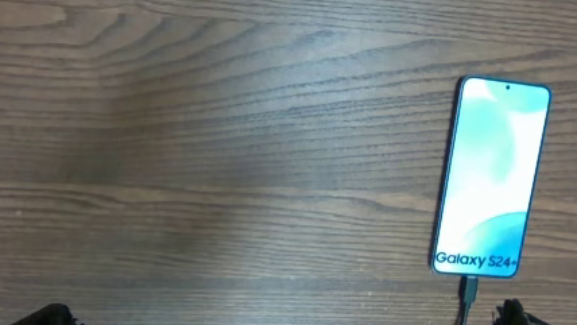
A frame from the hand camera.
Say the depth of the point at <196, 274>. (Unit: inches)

13.2

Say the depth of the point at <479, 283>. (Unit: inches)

14.3

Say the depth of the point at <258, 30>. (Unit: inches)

12.6

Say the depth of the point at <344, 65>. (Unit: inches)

13.0

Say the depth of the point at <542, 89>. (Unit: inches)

13.3

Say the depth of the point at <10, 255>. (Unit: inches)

12.6

